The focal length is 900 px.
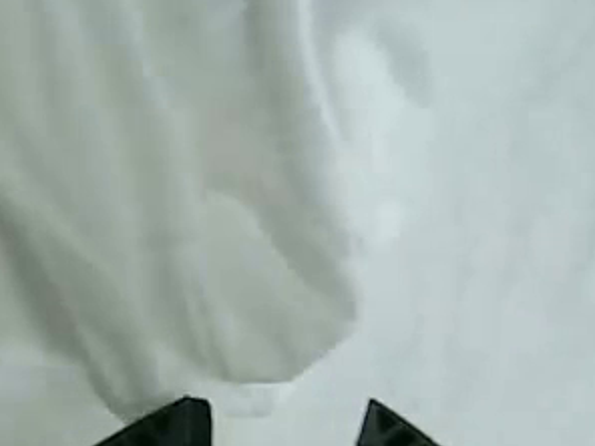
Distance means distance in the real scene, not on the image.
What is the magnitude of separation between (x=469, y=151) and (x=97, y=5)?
0.06 meters

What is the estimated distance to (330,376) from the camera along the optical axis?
15.7cm

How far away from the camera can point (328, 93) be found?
146mm

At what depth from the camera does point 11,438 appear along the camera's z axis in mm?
156

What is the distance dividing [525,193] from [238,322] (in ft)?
0.17

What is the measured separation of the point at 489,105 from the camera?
0.15 m

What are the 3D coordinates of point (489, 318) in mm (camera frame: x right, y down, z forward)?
(33, 16, 156)

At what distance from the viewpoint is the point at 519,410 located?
0.16 metres

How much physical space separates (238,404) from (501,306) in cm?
4.8

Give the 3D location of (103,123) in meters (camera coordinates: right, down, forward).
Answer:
(-0.031, -0.016, 0.144)

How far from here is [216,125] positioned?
146mm

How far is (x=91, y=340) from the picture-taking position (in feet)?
0.50

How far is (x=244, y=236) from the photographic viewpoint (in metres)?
0.15

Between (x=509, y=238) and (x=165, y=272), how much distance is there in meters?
0.06

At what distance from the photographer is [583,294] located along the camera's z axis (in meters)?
0.16

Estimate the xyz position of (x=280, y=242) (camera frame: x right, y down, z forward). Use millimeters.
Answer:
(-3, 3, 151)

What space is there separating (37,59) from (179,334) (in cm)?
5.0
